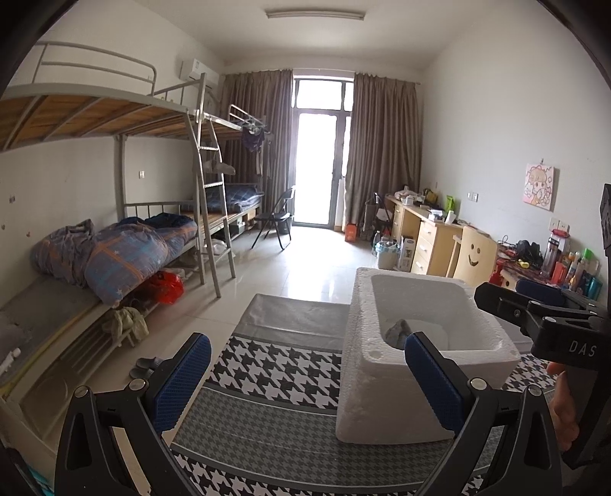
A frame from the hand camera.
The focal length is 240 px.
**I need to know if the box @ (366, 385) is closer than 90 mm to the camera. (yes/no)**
no

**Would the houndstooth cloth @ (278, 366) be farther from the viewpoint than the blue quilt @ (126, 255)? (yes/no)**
no

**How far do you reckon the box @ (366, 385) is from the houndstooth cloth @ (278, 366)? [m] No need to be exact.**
0.21

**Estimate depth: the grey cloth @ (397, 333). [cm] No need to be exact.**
27

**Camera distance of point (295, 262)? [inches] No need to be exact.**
102

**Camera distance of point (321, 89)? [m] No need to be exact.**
3.08

